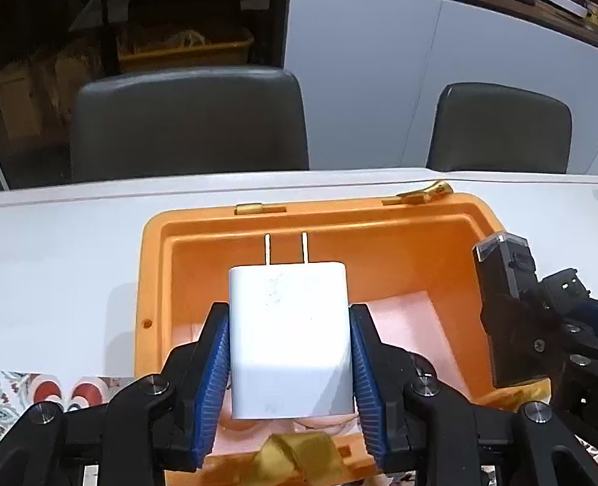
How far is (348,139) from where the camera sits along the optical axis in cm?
101.1

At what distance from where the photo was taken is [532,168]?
65.9cm

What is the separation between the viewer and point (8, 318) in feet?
1.103

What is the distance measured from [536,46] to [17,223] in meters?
1.350

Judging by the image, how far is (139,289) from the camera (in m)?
0.227

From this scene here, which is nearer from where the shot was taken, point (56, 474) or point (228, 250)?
point (56, 474)

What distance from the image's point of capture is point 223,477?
0.158 m

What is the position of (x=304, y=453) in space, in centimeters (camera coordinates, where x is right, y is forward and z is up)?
(0.3, 16.4, -10.1)

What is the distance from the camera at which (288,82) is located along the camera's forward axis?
553 mm

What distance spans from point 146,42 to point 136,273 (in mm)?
775

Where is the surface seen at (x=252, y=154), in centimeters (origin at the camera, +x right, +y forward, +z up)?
(-7.3, 59.2, 14.0)

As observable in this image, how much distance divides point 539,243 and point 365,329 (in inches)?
21.09

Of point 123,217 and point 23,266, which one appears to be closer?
point 23,266

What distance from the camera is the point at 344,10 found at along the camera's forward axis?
2.426ft

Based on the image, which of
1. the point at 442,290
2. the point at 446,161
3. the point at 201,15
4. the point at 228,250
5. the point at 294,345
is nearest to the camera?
the point at 294,345

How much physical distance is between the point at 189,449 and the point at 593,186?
912 mm

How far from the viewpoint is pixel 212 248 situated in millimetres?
289

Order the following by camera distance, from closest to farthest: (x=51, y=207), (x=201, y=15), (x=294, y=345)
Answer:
(x=294, y=345), (x=51, y=207), (x=201, y=15)

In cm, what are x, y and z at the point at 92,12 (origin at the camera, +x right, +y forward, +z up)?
(-74.5, 104.8, 82.2)

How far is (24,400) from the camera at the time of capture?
0.282 m

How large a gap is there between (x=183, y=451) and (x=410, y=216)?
0.927ft

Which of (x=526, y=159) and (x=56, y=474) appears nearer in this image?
(x=56, y=474)

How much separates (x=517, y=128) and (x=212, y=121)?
54.8 centimetres
